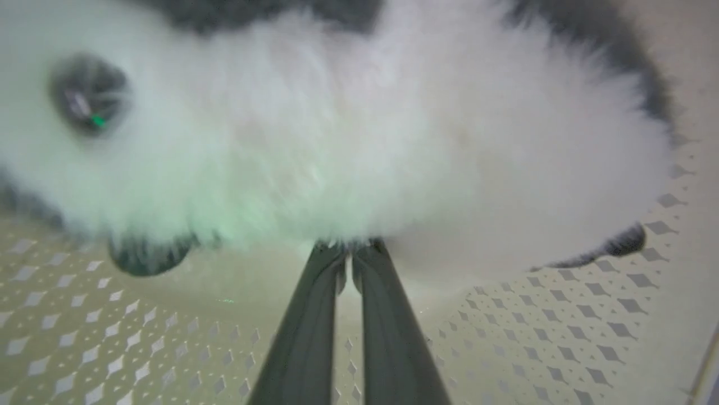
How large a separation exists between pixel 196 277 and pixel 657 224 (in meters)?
0.256

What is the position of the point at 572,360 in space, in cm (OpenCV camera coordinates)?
(11.4, 8.6, 13.7)

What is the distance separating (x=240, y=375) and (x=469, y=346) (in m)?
0.146

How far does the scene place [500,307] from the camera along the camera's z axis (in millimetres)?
182

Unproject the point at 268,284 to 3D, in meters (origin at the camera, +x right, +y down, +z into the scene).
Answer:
(-0.058, 0.060, 0.185)

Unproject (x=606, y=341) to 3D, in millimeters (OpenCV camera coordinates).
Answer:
(126, 73, 130)

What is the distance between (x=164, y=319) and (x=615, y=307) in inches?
9.70

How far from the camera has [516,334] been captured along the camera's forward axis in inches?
6.54

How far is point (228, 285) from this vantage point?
17.7cm

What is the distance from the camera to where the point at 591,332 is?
137mm

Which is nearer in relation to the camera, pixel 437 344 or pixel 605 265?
pixel 605 265

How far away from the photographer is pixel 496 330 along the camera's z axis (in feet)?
0.580

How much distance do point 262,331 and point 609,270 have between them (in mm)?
203

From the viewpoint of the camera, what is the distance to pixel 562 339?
0.146 meters

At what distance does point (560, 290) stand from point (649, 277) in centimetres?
4.3

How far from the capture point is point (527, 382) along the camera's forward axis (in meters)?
0.148

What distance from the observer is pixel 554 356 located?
145 mm

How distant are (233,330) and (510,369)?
0.168 meters

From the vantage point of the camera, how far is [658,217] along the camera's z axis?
12.8 cm

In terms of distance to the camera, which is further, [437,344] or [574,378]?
[437,344]
